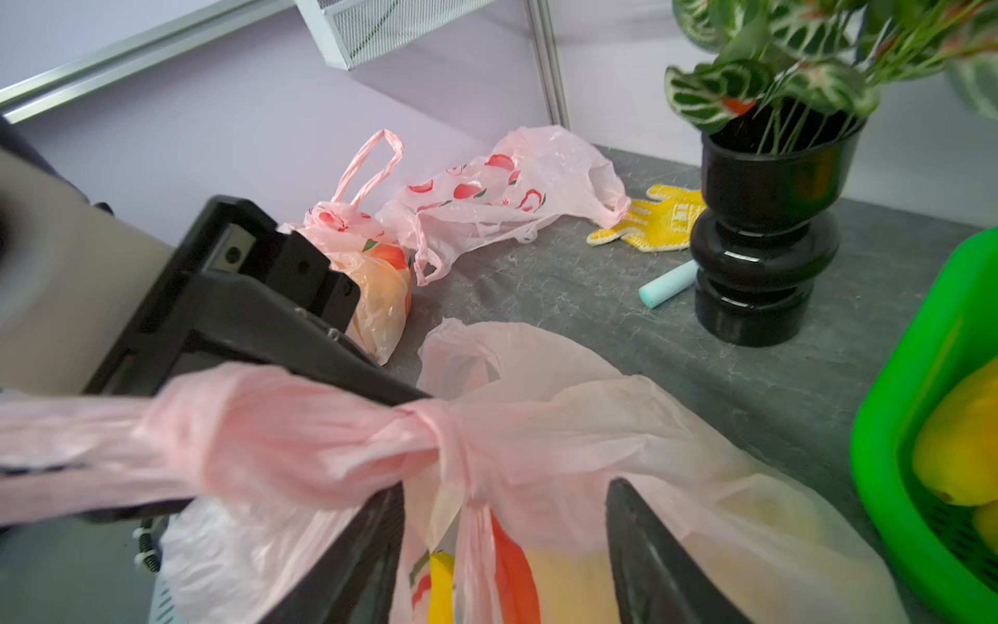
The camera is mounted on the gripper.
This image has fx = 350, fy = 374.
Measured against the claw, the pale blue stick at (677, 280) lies right.
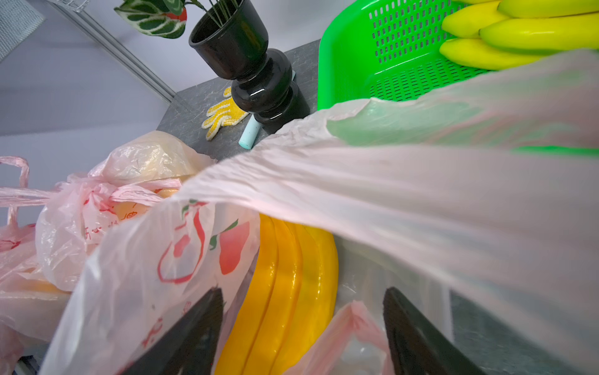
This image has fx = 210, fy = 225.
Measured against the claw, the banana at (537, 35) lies right.
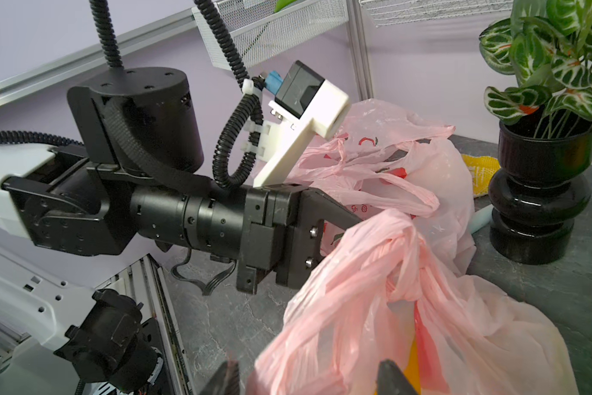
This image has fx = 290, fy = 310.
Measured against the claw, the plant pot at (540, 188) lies right.
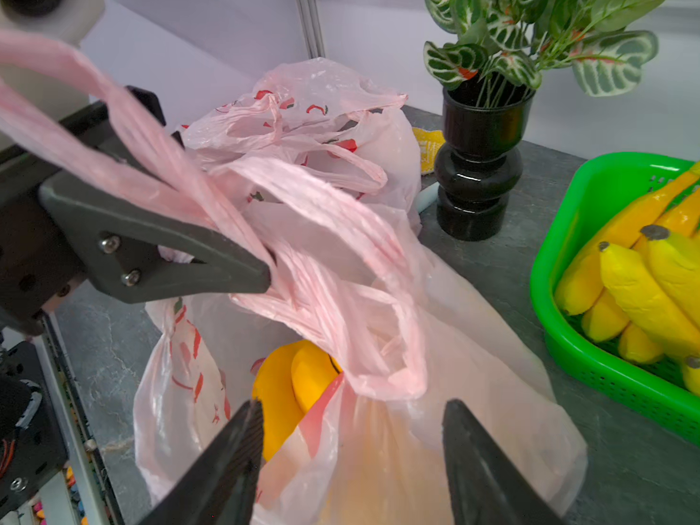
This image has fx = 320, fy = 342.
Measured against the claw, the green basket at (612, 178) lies right.
